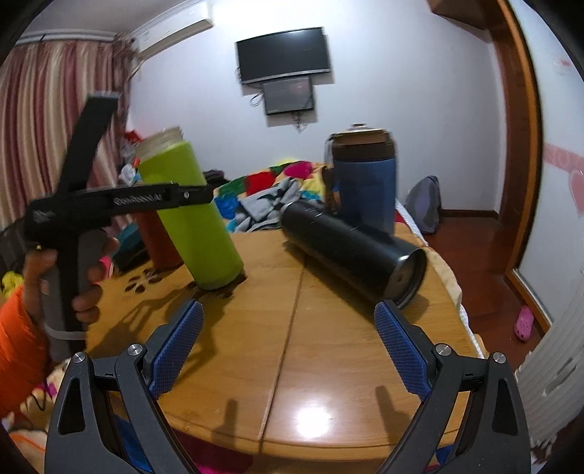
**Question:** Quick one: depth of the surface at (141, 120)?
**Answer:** 177.8 cm

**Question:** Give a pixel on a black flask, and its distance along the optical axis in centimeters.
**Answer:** (350, 248), 19.6 cm

